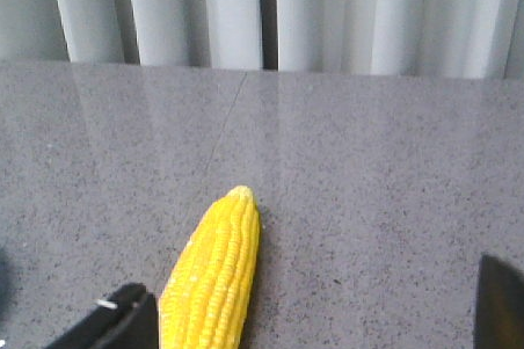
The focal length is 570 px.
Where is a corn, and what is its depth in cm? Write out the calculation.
Position in the image: (212, 293)
Edge pixels: (165, 287), (249, 303)
Apparent size = sqrt((249 - 165)**2 + (303 - 287)**2) = 86 px
Actual size ~ 5.1 cm
Depth = focal length * actual size / apparent size = 570 * 5.1 / 86 = 33.8 cm
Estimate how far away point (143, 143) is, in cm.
55.4
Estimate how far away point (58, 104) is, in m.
0.620
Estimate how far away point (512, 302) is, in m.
0.099
